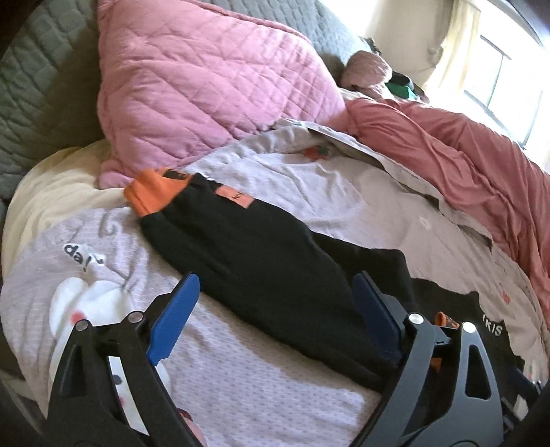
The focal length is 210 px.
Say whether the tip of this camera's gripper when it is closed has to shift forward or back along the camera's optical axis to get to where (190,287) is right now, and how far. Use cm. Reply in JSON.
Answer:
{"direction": "back", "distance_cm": 3.4}

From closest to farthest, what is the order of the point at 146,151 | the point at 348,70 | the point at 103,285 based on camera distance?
the point at 103,285, the point at 146,151, the point at 348,70

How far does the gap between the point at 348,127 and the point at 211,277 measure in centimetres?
60.0

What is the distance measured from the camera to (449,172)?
39.7 cm

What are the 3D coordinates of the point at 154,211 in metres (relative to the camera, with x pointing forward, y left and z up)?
(0.181, 0.115, 0.008)

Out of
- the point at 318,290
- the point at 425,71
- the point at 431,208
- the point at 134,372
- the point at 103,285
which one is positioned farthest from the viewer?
the point at 425,71

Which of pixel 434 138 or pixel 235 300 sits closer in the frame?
pixel 235 300

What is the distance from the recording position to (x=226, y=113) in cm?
31.1

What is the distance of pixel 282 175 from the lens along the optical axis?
30.8 cm

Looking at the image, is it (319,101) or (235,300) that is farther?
(319,101)

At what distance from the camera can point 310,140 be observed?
0.369 m

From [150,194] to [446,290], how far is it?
38.8 cm

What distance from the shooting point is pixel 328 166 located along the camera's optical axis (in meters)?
0.362

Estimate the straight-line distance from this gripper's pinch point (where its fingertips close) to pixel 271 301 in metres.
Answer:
0.042

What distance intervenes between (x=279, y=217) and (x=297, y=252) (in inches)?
1.84

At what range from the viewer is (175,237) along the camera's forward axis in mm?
173

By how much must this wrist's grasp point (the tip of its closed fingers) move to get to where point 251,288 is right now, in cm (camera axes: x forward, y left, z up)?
(3.3, 1.8, -2.1)

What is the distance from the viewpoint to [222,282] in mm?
160

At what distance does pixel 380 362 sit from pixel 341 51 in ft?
3.997

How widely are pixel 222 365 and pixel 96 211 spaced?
18.0 centimetres

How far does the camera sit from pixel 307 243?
21.4cm

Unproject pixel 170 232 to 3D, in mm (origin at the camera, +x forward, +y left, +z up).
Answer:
(175, 94, -11)

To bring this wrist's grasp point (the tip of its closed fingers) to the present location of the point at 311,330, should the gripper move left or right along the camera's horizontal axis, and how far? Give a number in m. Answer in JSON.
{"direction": "right", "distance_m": 0.029}

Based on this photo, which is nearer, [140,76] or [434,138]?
[140,76]

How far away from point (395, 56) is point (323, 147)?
2.561 meters

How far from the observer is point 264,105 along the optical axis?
379mm

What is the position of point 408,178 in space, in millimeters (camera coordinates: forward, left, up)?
(396, -296, 91)
